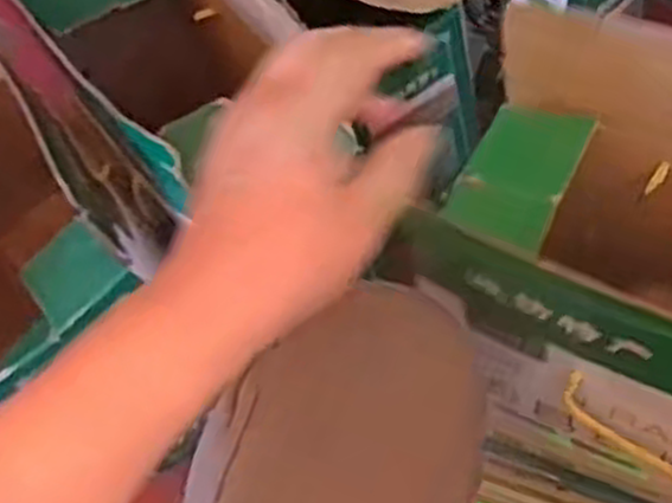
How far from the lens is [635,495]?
0.670m

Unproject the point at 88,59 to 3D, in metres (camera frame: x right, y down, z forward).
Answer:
(-0.201, -0.161, 0.863)

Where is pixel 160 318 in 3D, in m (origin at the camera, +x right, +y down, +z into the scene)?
(-0.056, 0.024, 0.334)

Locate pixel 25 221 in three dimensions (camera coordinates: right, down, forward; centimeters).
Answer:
(-29.0, -2.6, 98.5)

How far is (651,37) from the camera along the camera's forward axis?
53.5 centimetres

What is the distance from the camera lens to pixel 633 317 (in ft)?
1.503

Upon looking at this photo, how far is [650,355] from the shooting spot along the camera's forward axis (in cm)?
46.2

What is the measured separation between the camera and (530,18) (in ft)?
1.804

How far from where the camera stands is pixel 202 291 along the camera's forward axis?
1.109 feet

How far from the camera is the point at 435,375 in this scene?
45.0 cm

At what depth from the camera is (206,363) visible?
1.101 ft

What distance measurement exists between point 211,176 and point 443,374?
0.161 meters

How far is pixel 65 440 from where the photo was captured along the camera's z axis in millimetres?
314

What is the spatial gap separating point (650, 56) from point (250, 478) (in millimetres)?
331

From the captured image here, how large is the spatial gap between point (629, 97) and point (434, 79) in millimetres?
285
